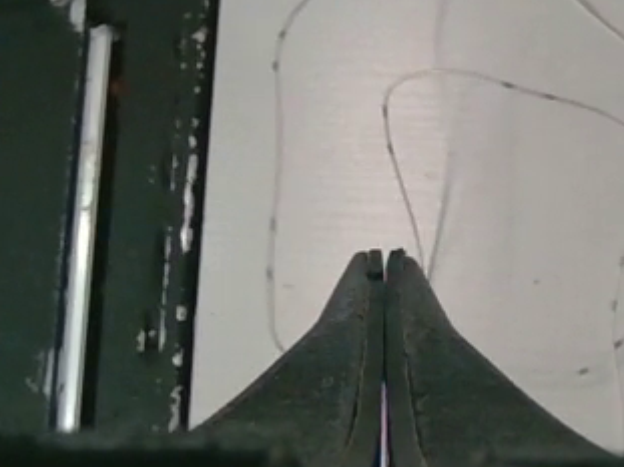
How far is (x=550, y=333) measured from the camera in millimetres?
287

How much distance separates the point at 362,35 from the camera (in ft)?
1.07

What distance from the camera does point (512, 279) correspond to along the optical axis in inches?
11.56

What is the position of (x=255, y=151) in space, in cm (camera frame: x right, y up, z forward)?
(-2.1, 3.3, 34.3)

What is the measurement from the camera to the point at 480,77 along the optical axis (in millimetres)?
303

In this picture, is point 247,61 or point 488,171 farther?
point 247,61

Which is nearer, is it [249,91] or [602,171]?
[602,171]

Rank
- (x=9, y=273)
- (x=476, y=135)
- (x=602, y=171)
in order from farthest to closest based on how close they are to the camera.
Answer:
(x=9, y=273) > (x=476, y=135) > (x=602, y=171)

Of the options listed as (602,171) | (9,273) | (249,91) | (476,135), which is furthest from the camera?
(9,273)

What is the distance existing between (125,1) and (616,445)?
0.27 meters

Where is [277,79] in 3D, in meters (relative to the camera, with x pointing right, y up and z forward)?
(-0.013, 0.061, 0.340)

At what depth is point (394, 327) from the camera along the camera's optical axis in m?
0.11

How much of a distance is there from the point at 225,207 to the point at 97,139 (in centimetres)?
7.0

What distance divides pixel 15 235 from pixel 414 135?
0.19 meters

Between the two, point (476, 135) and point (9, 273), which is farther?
point (9, 273)

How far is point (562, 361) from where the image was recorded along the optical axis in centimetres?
28.4

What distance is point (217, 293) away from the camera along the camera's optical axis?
0.35 meters

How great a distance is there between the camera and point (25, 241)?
0.39 meters

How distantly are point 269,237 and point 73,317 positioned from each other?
0.10m

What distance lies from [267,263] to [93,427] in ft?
0.34

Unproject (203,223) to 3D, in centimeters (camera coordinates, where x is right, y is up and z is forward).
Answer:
(-4.2, 0.4, 35.1)

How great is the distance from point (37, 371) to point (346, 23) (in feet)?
0.64

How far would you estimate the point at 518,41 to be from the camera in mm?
297
